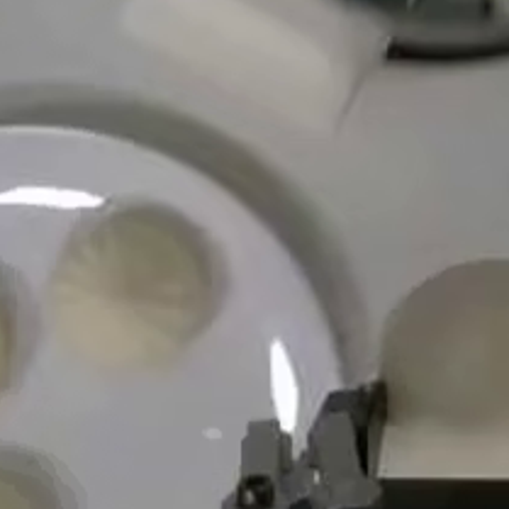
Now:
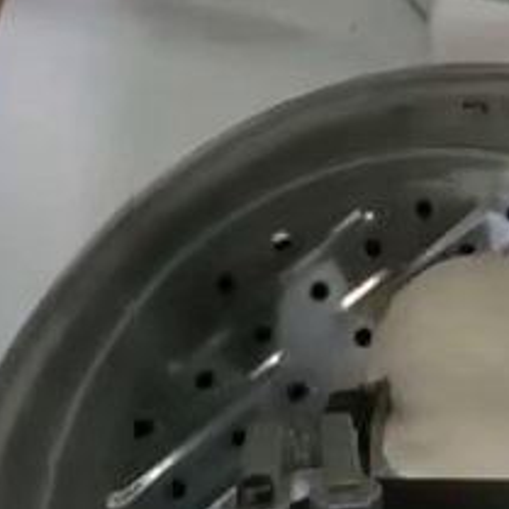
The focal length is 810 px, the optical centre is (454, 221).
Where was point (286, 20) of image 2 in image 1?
out of view
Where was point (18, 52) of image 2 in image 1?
out of view
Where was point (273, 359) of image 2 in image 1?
out of view
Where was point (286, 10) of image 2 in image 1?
out of view
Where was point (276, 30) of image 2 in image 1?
out of view
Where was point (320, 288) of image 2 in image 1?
out of view
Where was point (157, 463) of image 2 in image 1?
out of view
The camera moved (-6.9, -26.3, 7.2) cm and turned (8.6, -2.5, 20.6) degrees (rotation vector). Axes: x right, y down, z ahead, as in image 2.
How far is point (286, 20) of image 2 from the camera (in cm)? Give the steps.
In image 1: out of view, so can't triangulate
Estimated depth ≈ 46.2 cm
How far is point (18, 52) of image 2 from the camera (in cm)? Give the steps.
In image 1: out of view, so can't triangulate
Estimated depth ≈ 42.8 cm
